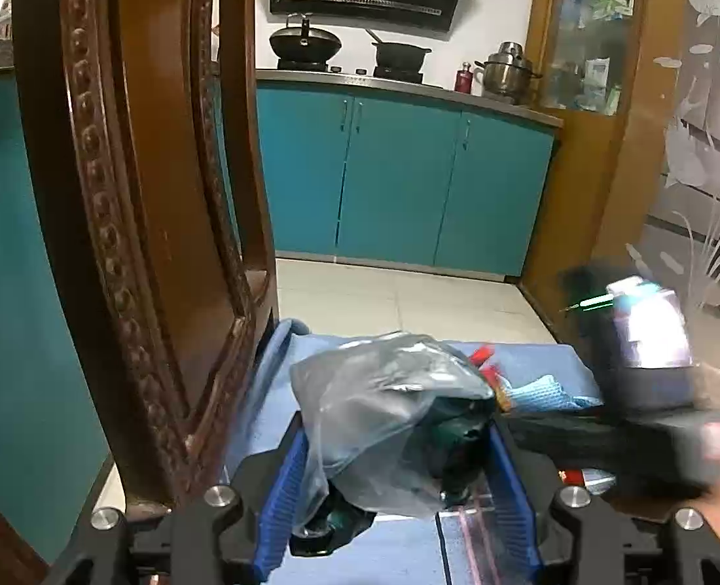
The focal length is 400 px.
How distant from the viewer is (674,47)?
2.403 ft

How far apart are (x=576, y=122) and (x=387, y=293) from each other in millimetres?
1046

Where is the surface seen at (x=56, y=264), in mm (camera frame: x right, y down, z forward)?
(-123, -14, 128)

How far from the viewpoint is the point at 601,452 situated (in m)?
0.134

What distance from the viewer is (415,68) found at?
1566 millimetres

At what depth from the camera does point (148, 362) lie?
166 mm

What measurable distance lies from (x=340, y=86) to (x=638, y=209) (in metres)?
1.129

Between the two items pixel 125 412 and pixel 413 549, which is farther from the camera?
pixel 413 549

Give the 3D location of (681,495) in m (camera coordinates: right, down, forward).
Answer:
(0.120, 0.075, 0.100)

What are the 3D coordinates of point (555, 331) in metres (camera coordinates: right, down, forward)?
(0.751, 0.143, 1.420)

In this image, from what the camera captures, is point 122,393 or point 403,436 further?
point 122,393

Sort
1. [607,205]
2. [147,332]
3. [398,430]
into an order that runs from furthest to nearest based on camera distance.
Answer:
[607,205]
[147,332]
[398,430]

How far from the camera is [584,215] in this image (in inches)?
50.72

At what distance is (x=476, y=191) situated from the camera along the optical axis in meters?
1.584

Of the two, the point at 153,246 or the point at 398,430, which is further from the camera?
the point at 153,246

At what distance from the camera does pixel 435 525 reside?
0.262 meters

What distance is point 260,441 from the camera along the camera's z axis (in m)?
0.323

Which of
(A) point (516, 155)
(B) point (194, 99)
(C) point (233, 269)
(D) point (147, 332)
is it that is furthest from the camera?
(A) point (516, 155)

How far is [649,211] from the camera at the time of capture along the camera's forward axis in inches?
36.28

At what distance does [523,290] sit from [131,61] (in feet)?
5.926

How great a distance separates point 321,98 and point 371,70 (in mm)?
479

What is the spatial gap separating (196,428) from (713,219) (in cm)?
106.9

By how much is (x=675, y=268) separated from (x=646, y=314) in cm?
94.8
